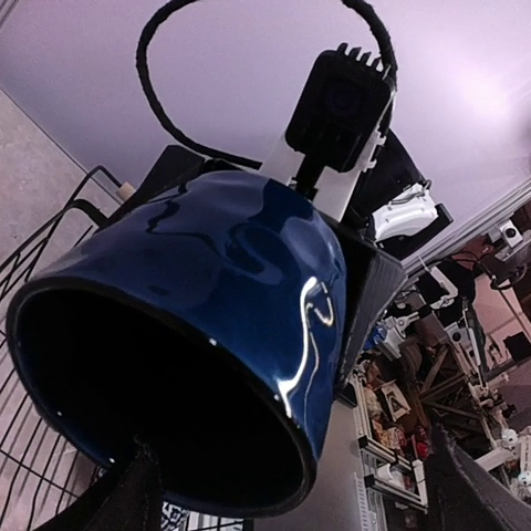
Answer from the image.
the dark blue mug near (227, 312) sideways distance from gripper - left by 12 mm
